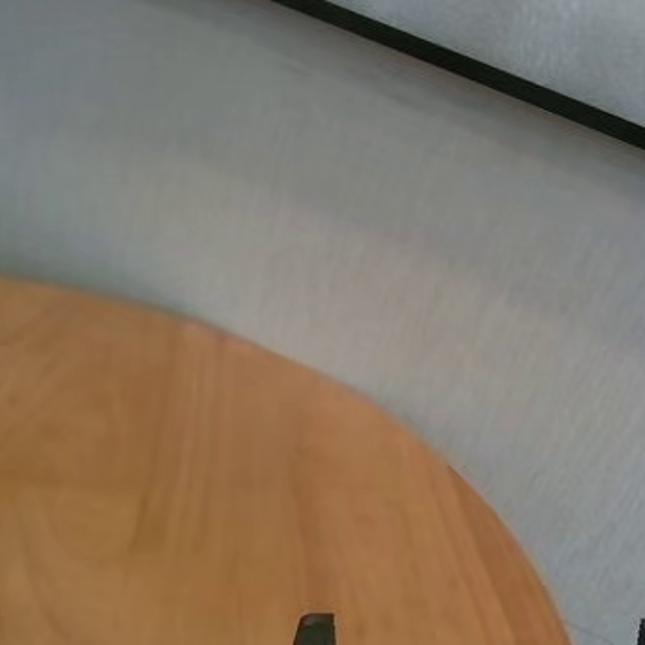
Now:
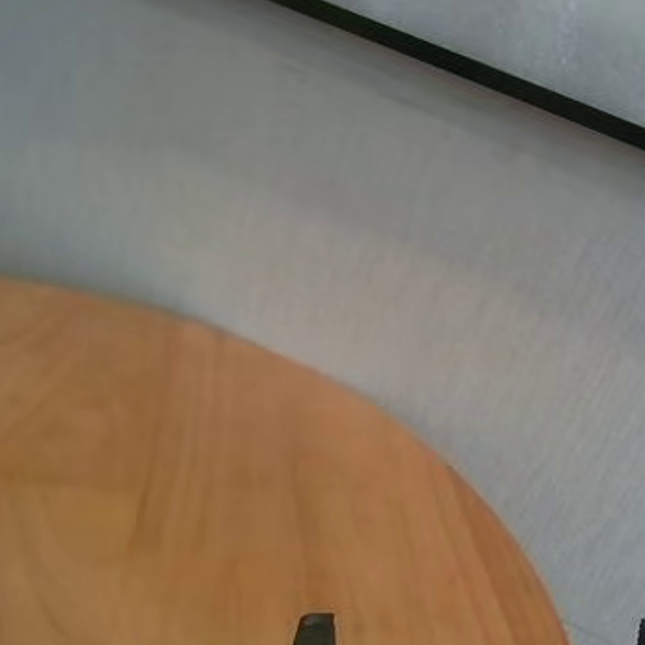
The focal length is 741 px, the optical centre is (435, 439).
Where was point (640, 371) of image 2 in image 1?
[641, 371]
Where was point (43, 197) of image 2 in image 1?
[45, 197]
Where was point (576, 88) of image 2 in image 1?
[578, 89]
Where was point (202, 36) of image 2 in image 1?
[204, 36]
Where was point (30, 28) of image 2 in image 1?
[32, 28]
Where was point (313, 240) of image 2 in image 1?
[314, 240]
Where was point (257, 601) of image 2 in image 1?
[257, 602]
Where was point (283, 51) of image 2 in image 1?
[284, 51]
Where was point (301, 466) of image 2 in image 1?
[302, 467]
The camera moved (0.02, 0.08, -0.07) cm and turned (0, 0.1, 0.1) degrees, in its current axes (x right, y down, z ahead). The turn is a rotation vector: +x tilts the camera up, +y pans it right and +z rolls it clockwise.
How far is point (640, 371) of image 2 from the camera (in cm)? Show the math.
Same point in image 1: (641, 371)
Lens distortion: small
Without the rotation = (641, 371) rotated by (0, -0.1, -0.1) degrees = (639, 371)
Parallax in x = 639 - 640 = -1 px, too small to triangulate
Depth ≈ 51.8 cm
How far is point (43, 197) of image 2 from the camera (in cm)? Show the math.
Same point in image 1: (45, 197)
Lens distortion: small
Without the rotation = (45, 197) rotated by (0, -0.1, -0.1) degrees = (43, 197)
Parallax in x = 43 - 43 = 0 px, too small to triangulate
Depth ≈ 59.4 cm
